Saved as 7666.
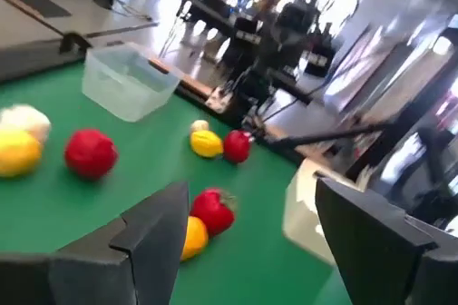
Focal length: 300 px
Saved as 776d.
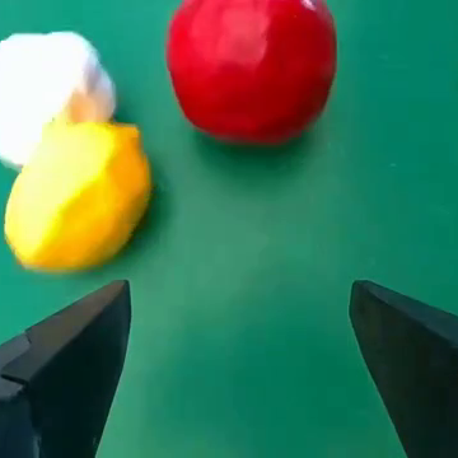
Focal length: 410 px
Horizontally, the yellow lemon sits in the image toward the left.
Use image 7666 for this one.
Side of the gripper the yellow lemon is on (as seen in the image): left
